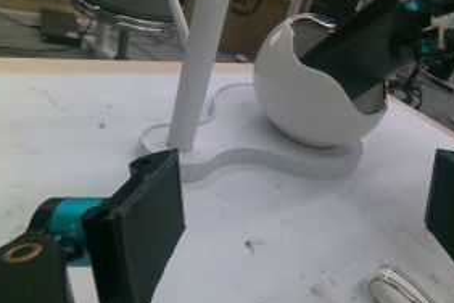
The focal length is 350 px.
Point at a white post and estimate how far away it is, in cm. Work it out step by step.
Location: (203, 39)
Edges: (183, 56), (213, 64)
Size in the image = √((213 - 183)² + (64 - 56)²) = 31 px
Actual size ≈ 2.0 cm
Depth = focal length × actual size / size in the image = 350 × 2.0 / 31 = 22.6 cm
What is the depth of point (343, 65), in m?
0.32
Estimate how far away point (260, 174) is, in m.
0.30
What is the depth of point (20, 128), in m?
0.24
